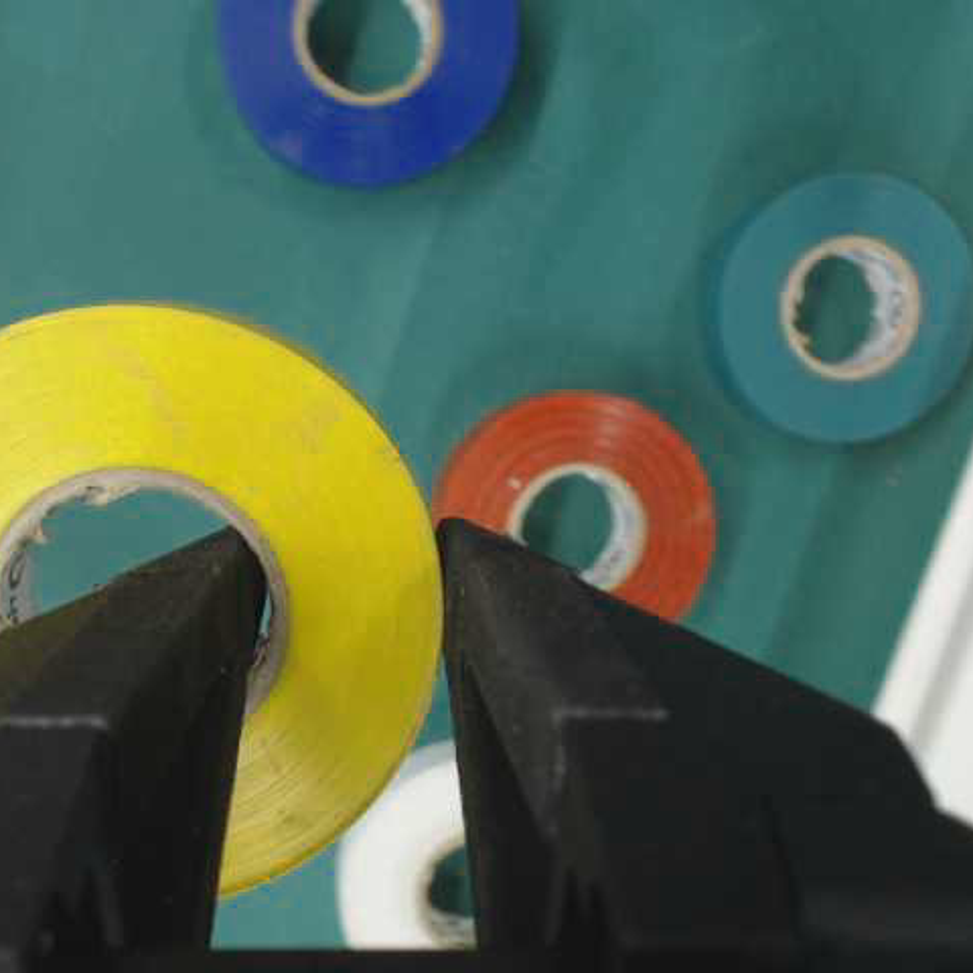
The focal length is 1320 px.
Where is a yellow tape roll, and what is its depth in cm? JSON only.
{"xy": [80, 404], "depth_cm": 13.5}
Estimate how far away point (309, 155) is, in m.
0.318
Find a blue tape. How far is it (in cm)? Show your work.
Location: (886, 211)
Edges: (846, 175), (846, 440)
Apparent span = 440 − 175 = 265 px
Real span ≈ 6.7 cm
Distance = focal length × real span / apparent span = 1320 × 6.7 / 265 = 33.4 cm
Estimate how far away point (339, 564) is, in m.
0.139
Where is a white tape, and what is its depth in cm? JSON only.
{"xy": [392, 852], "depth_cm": 34.9}
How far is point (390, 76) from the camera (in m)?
0.330
